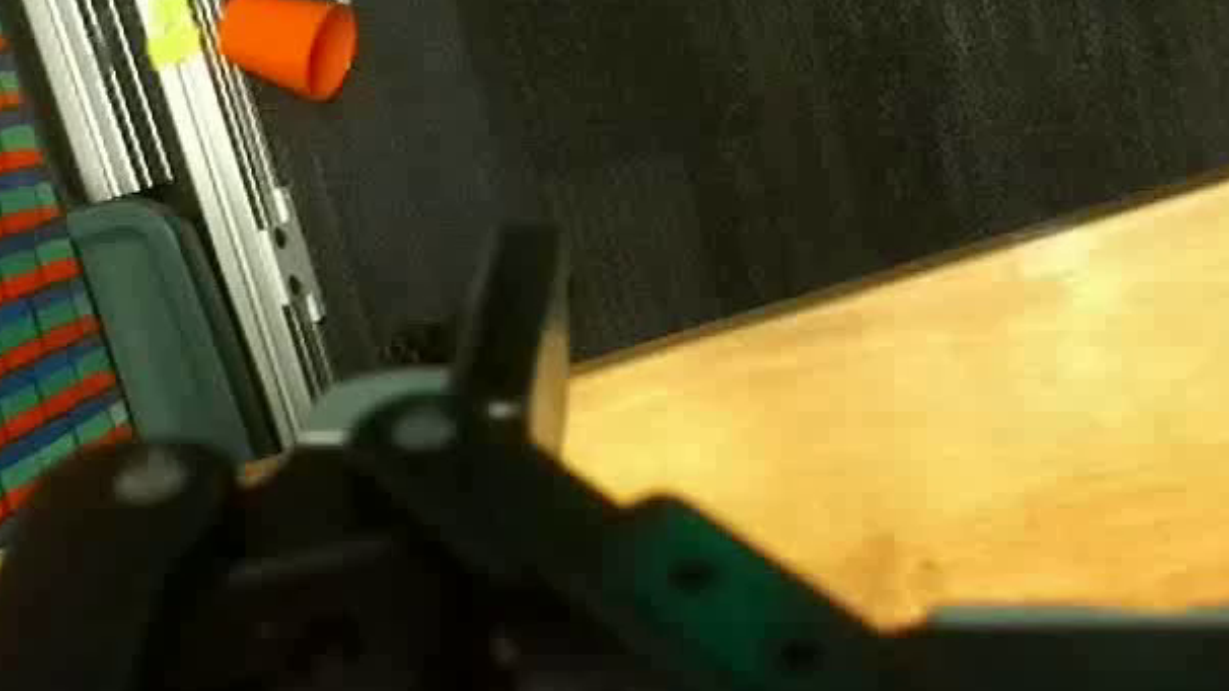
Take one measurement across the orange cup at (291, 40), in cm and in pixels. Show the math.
True span ~ 11.3 cm
Opposite edges: (222, 17), (351, 60)
Apparent span = sqrt((351 - 222)**2 + (60 - 17)**2) = 136 px
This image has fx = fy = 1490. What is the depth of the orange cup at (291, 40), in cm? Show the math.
Depth = focal length * true span / apparent span = 1490 * 11.3 / 136 = 123.8 cm
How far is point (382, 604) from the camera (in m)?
0.113
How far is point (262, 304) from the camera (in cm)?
129.4
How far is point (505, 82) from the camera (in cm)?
132.5
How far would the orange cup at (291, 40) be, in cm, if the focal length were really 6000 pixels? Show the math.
Depth = focal length * true span / apparent span = 6000 * 11.3 / 136 = 498.5 cm
